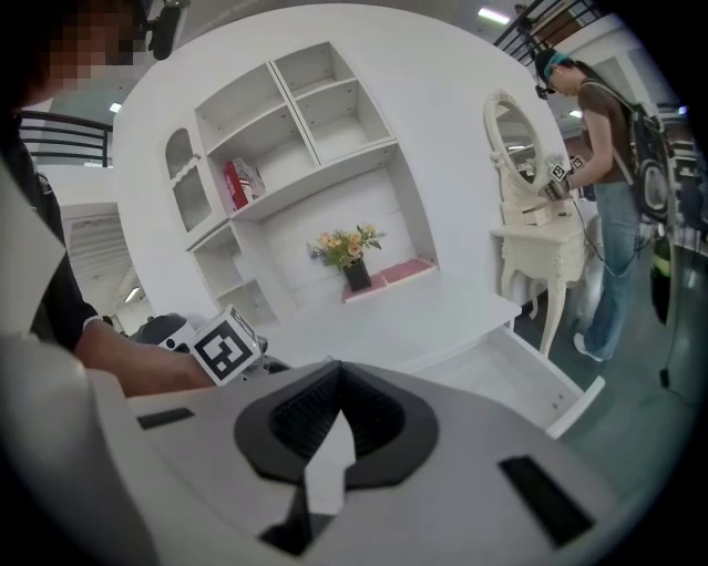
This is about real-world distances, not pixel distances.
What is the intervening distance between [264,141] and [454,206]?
3.286 ft

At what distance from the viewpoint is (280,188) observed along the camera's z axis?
0.53 metres

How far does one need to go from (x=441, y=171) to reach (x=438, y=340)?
85.6 cm

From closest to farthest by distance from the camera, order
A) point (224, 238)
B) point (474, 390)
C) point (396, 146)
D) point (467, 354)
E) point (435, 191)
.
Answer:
point (474, 390) → point (467, 354) → point (396, 146) → point (224, 238) → point (435, 191)

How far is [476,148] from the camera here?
0.68 m

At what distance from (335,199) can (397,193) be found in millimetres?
298

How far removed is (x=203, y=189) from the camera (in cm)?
49.5

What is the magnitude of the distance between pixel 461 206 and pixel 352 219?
1.977ft

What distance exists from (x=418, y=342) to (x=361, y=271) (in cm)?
39.3

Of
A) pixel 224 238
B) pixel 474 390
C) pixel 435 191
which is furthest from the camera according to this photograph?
pixel 435 191

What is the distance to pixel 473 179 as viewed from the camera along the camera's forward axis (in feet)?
2.43

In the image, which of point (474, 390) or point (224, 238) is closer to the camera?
point (474, 390)

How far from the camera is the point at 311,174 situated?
520 mm

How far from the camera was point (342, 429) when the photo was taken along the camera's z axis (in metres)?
0.31

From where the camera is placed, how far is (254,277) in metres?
0.62

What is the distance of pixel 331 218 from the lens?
79.1 cm

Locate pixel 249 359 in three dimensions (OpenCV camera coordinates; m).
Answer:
(-0.119, 0.088, 0.164)

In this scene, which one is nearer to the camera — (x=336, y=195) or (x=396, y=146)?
(x=396, y=146)

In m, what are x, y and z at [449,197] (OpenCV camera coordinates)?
(0.508, -0.452, 0.773)

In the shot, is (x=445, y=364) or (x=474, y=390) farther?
(x=445, y=364)

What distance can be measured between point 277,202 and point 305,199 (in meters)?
0.16

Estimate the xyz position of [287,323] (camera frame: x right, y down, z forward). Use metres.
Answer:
(-0.300, 0.186, 0.718)

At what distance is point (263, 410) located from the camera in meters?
0.05
